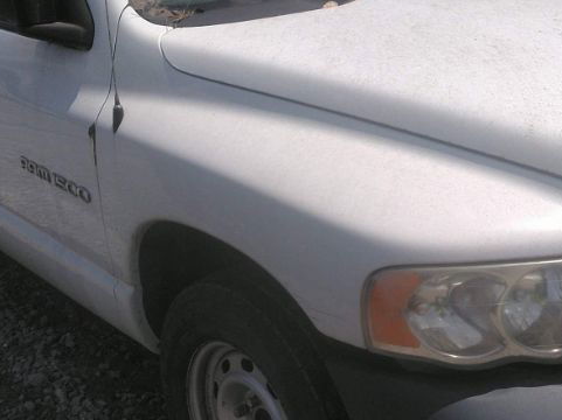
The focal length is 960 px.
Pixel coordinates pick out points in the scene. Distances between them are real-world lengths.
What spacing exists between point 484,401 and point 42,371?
2.41 meters

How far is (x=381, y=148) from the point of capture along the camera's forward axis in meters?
2.06

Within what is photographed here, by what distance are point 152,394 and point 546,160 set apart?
2.10 m

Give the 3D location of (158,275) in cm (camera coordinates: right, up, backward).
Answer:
(-33, -18, -268)

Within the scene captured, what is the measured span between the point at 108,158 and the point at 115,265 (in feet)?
1.12

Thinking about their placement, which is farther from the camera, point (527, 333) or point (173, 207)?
point (173, 207)

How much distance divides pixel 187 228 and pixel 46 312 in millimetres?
2122

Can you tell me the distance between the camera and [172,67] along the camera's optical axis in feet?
8.29

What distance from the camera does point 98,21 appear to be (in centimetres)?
275

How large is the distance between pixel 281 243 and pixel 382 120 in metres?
0.35

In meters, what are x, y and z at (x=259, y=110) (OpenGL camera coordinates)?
(-0.05, 0.24, -2.31)

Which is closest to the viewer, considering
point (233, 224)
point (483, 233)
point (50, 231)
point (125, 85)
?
point (483, 233)

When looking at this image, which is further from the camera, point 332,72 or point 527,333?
point 332,72

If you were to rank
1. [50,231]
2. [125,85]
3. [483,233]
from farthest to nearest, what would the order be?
[50,231] > [125,85] > [483,233]

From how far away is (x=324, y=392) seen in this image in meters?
2.10

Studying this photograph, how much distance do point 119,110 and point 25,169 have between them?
2.36 ft

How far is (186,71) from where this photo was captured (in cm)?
249

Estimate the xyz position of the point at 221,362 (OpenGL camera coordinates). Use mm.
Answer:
(-154, -400, -2542)

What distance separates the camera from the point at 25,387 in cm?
370

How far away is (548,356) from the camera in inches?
71.8

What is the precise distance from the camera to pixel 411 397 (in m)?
1.87

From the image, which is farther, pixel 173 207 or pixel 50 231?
pixel 50 231

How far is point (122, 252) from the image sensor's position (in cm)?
272
